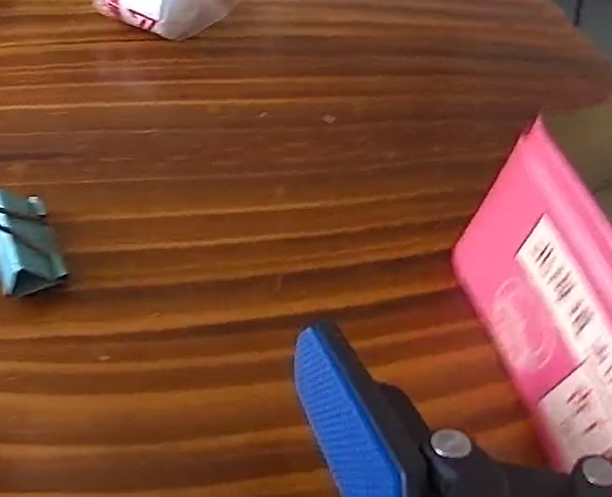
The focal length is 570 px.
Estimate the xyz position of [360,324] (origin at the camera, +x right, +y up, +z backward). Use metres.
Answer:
(0.017, -0.022, -0.170)

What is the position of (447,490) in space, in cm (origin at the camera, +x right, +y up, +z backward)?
(2.2, -3.4, -7.6)

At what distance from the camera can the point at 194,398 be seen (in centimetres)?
14.3

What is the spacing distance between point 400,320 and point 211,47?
0.146 metres

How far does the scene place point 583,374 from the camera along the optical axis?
15.6cm

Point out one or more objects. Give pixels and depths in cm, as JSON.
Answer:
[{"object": "pink container", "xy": [590, 288], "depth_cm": 15.2}]

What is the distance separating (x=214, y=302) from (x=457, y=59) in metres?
0.192

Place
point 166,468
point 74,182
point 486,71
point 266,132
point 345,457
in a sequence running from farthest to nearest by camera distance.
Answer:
point 486,71 > point 266,132 > point 74,182 > point 166,468 > point 345,457

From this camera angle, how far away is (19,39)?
0.716 ft

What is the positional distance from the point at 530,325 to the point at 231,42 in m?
0.173

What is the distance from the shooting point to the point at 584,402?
0.511 feet

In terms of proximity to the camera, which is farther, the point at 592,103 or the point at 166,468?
the point at 592,103

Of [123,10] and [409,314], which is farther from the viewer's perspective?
[123,10]

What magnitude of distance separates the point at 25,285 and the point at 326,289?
0.088 metres

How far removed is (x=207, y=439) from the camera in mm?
138

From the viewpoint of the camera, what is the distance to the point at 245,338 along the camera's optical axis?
0.158m

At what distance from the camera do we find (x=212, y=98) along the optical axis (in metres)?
0.217

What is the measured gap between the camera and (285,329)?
163 mm
